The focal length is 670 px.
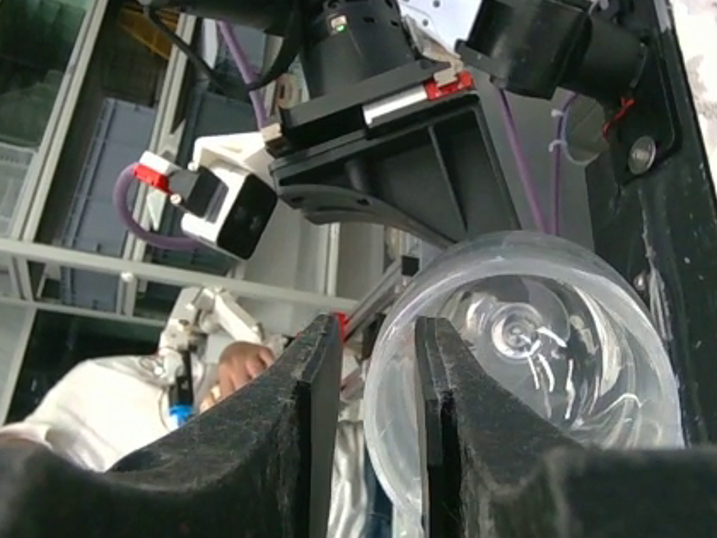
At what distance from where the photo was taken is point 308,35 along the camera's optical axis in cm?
32.8

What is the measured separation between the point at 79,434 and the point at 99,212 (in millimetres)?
1013

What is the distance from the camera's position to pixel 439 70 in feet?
0.94

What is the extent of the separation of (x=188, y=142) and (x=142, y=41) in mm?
490

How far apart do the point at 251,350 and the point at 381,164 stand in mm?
768

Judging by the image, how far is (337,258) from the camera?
2199 mm

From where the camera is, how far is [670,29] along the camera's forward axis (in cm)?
50.9

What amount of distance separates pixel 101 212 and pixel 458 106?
1.81 meters

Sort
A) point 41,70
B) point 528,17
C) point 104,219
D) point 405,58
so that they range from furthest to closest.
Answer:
point 41,70 > point 104,219 > point 528,17 > point 405,58

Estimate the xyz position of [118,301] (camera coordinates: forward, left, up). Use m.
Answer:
(2.099, 0.724, -0.096)

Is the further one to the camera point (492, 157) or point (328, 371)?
point (492, 157)

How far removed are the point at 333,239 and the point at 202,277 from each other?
46.5 centimetres

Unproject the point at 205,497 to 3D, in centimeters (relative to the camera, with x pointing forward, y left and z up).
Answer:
(4.9, 1.1, -1.6)

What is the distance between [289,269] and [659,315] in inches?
67.62

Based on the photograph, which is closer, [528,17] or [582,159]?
[528,17]

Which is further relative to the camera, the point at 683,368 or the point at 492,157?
the point at 683,368

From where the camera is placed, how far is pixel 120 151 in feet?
6.66

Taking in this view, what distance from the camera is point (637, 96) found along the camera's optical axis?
1.712 feet

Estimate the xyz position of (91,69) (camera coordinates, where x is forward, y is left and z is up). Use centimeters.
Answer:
(211.2, 82.5, 62.0)

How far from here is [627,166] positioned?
1.730 ft

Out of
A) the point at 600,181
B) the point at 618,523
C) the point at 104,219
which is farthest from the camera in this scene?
the point at 104,219

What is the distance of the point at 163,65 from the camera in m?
2.30

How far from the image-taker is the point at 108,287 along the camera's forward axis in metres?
2.06
